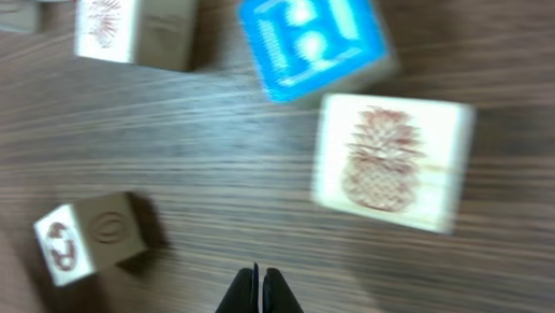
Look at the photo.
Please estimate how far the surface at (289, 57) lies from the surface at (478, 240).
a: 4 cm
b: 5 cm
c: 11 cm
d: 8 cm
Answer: d: 8 cm
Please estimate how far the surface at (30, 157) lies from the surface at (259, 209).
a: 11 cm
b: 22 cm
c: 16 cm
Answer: c: 16 cm
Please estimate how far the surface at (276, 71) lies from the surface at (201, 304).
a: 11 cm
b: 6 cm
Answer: a: 11 cm
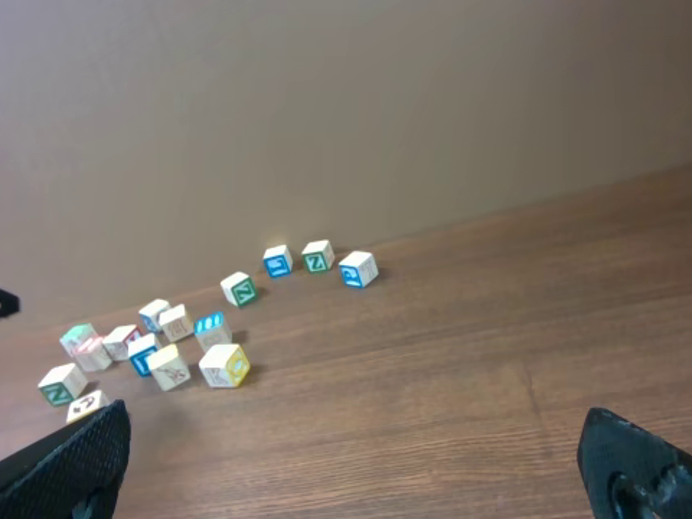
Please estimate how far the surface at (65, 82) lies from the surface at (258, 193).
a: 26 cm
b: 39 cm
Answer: a: 26 cm
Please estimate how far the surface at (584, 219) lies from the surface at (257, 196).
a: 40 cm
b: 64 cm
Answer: a: 40 cm
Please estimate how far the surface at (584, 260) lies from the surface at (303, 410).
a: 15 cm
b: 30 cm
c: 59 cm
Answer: b: 30 cm
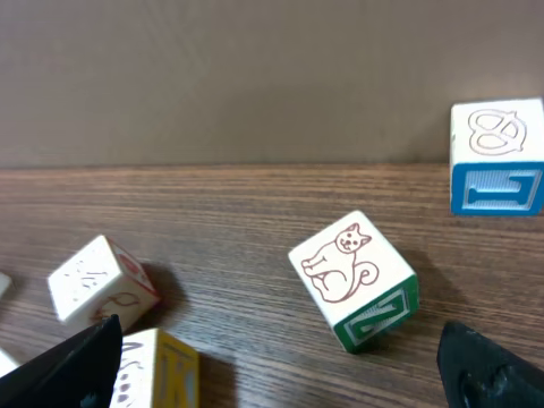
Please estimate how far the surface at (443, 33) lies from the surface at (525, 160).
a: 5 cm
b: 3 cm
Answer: a: 5 cm
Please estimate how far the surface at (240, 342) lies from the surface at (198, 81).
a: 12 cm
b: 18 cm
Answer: a: 12 cm
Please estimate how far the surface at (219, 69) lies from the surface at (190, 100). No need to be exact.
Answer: 3 cm.
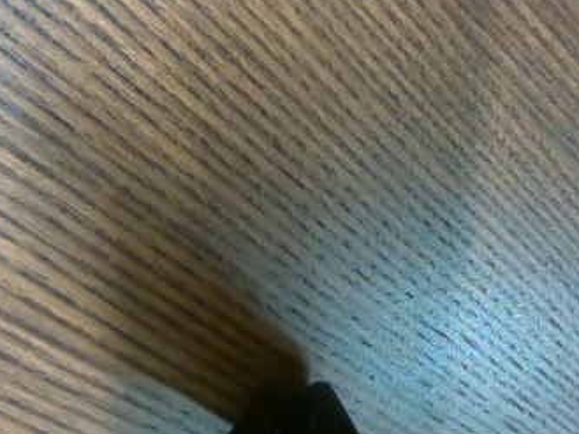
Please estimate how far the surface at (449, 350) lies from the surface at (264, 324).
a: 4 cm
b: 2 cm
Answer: a: 4 cm
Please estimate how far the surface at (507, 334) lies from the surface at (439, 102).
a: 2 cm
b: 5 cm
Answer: b: 5 cm
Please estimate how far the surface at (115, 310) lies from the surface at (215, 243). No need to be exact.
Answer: 2 cm.
